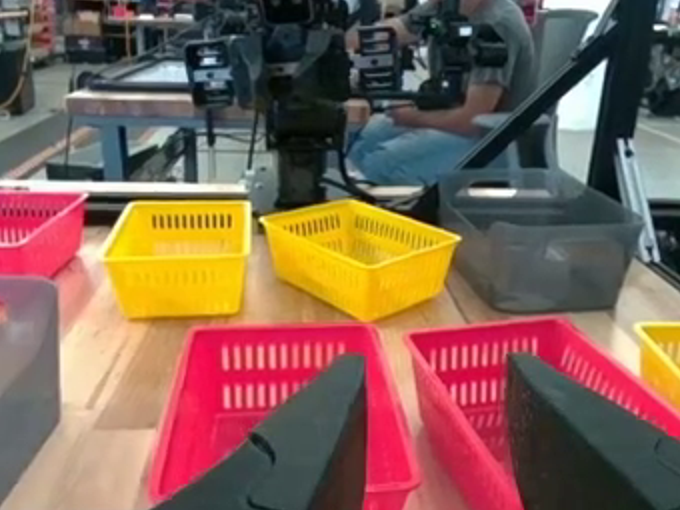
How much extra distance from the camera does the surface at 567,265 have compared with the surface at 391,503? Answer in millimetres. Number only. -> 280
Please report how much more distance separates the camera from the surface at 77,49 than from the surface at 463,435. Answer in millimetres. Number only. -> 3775
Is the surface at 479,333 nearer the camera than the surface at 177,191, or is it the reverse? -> surface at 479,333
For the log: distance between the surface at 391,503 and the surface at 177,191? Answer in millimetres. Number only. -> 615
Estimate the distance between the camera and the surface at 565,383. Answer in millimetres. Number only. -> 91
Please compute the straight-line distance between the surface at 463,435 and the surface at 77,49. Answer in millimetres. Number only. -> 4336
